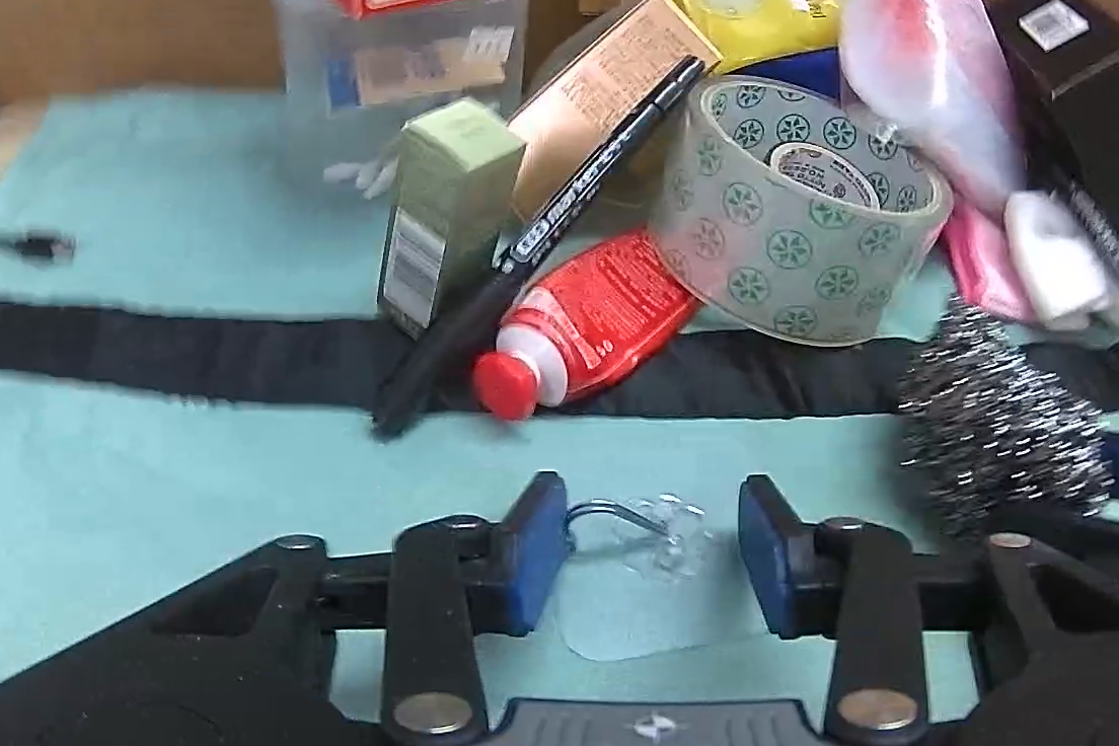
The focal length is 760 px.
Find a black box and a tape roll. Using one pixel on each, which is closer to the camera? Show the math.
Black box: at (1095, 105), depth ≈ 23.2 cm
Tape roll: at (807, 266), depth ≈ 20.7 cm
Depths: 20.7 < 23.2
Closer: tape roll
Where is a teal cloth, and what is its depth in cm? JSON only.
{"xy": [30, 512], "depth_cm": 13.6}
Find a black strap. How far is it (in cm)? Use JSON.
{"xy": [205, 357], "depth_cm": 18.6}
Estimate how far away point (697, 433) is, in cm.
19.7
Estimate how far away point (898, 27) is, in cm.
23.1
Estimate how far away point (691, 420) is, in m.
0.199
